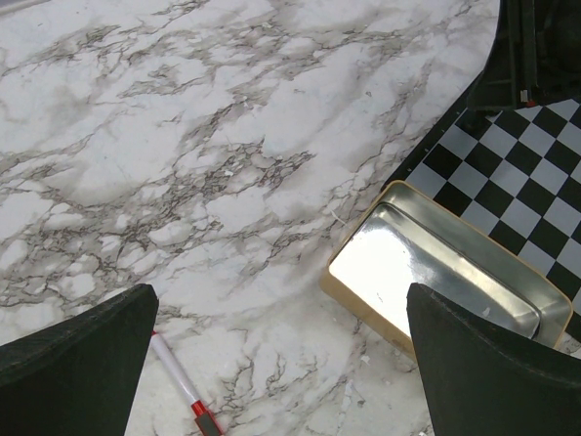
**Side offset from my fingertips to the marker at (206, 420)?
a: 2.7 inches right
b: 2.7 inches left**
b

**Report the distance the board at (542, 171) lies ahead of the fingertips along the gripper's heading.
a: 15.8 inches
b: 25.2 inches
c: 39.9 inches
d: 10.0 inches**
d

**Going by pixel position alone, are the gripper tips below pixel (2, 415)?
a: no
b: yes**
a

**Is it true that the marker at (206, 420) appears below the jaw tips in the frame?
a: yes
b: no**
a

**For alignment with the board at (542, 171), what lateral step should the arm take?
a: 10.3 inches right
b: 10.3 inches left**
a

